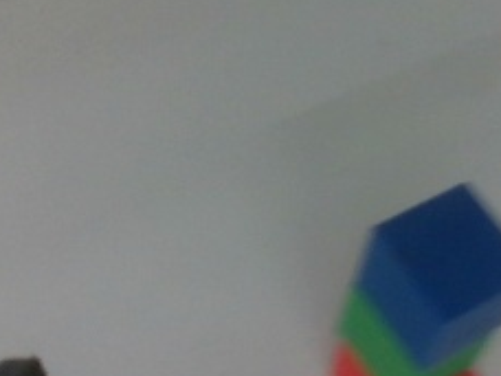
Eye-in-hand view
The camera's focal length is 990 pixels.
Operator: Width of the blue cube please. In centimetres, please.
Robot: Best guess: 6.3 centimeters.
